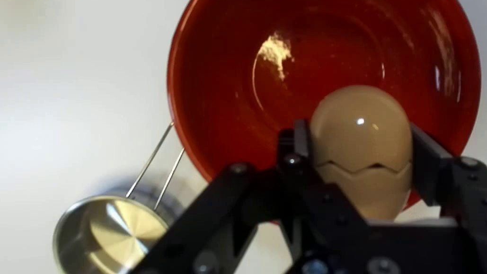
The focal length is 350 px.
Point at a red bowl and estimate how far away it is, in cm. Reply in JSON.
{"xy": [324, 14], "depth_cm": 22.1}
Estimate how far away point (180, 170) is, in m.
0.271
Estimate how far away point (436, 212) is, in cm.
25.9
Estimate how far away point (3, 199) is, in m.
0.293
